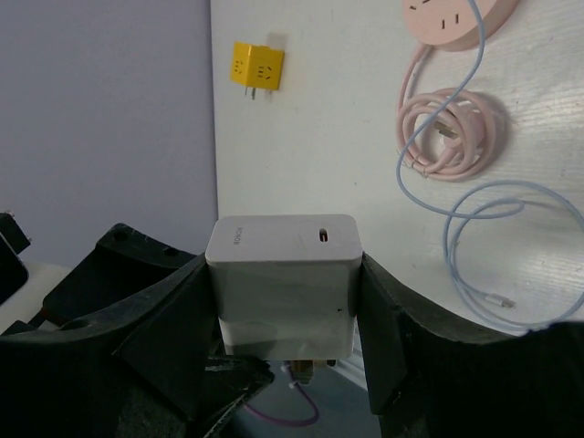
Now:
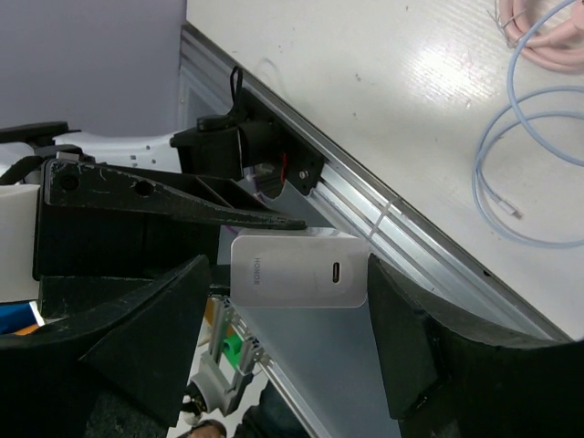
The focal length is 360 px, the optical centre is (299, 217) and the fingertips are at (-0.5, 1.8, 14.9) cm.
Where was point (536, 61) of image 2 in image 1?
[444, 178]
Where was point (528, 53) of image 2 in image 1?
[436, 176]
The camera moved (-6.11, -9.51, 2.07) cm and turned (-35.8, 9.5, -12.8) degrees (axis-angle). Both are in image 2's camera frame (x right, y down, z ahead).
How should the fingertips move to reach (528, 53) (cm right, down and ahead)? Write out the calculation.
Same point in image 1: (436, 176)
Lens distortion: small
Corrected for the turn = (436, 176) rotated by (35.8, -9.5, 12.8) degrees = (435, -58)
Parallax in y = -58 − 53 = -111 px
Pixels from centre = -58 − 217 = -275 px
Depth = (focal length × move down − pixels from centre × move ahead) ÷ parallax = (360 × (-9.51) − (-275) × 2.07) ÷ (-111) = (-3423.6 − (-569.25)) ÷ (-111) = -2854.35 ÷ (-111) = 25.7 cm
Right of the camera ≈ 16.7 cm
Down from the camera ≈ -11.9 cm
Offset = (right, down, depth) − fingertips = (16.7, -11.9, 25.7) − (-0.5, 1.8, 14.9) = (17.2, -13.7, 10.8) cm
If I closed now, would that point be between the fingertips? no
